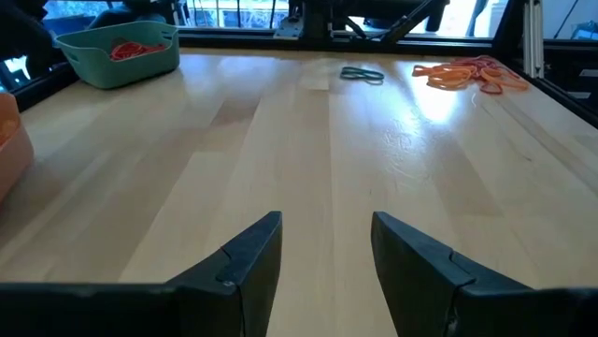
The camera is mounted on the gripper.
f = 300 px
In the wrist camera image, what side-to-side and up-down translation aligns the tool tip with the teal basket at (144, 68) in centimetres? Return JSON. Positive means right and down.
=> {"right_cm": -24.0, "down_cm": -4.7}
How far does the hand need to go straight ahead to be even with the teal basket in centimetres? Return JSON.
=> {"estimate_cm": 36.4}
